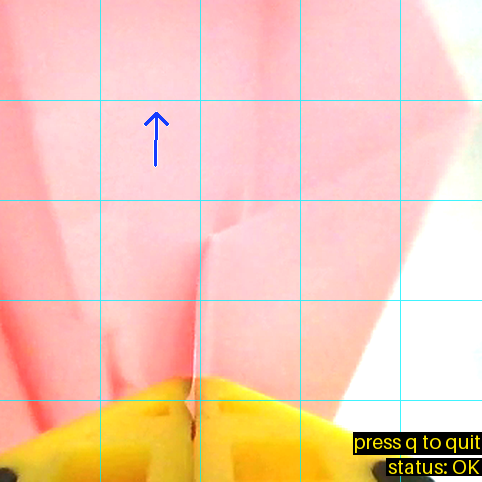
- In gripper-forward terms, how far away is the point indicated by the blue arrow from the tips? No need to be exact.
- 5 centimeters
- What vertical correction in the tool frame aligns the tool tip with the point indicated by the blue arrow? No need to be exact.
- 3 centimeters up
